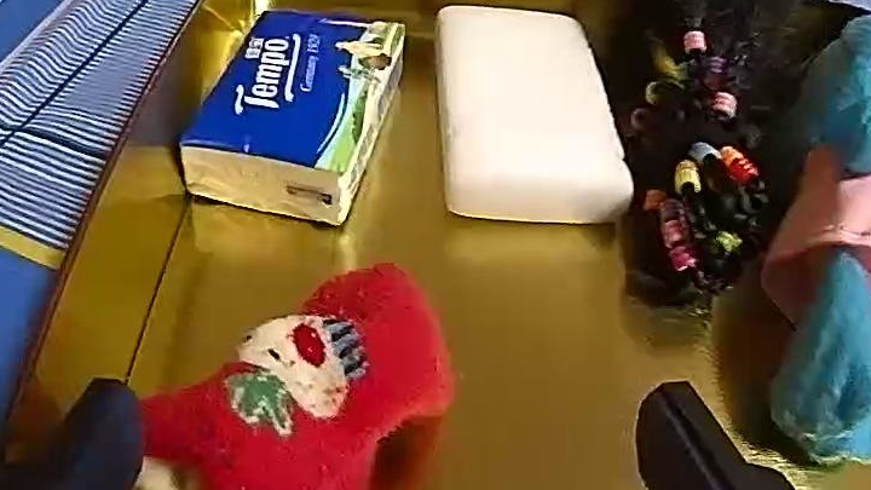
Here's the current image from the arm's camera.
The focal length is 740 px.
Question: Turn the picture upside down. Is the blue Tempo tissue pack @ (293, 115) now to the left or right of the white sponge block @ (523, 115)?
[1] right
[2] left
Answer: [1] right

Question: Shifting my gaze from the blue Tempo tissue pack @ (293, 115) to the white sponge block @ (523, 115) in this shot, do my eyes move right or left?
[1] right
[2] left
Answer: [1] right

